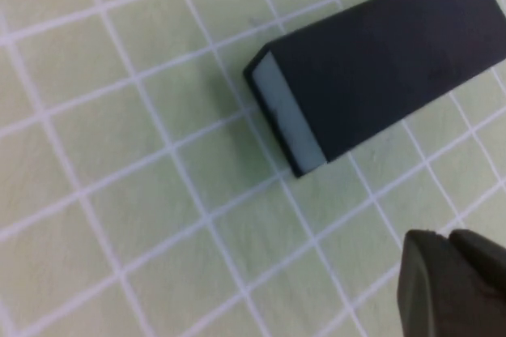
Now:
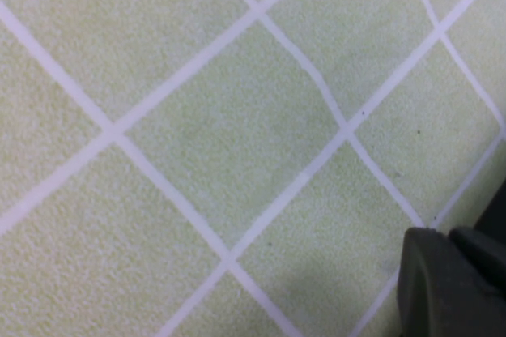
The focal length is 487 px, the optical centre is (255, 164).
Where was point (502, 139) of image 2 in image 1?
[332, 2]
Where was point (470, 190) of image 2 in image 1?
[307, 15]
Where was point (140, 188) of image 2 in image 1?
out of view
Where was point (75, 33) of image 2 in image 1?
out of view
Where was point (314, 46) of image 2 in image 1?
out of view
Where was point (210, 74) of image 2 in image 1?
out of view
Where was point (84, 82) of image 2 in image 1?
out of view
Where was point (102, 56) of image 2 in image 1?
out of view
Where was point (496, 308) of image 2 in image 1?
on the gripper
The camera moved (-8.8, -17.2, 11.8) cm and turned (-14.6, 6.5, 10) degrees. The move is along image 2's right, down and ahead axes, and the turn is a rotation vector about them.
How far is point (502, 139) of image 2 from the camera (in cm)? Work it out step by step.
Same point in image 1: (332, 2)
Lens distortion: small
Without the rotation = (332, 2) rotated by (14.6, -6.5, -10) degrees = (238, -157)
Shift in y = -157 - 139 = -296 px
Pixels from centre = -157 - 164 = -321 px
Depth = (focal length · move down - pixels from centre · move ahead) / shift = (487 · (-17.2) - (-321) · 11.8) / (-296) = (-8376.4 - (-3787.8)) / (-296) = -4588.6 / (-296) = 15.5 cm
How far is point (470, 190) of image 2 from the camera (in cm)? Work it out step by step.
Same point in image 1: (307, 15)
Lens distortion: small
Without the rotation = (307, 15) rotated by (14.6, -6.5, -10) degrees = (213, -137)
Shift in y = -137 - 190 = -327 px
Pixels from centre = -137 - 164 = -301 px
Depth = (focal length · move down - pixels from centre · move ahead) / shift = (487 · (-17.2) - (-301) · 11.8) / (-327) = (-8376.4 - (-3551.8)) / (-327) = -4824.6 / (-327) = 14.8 cm
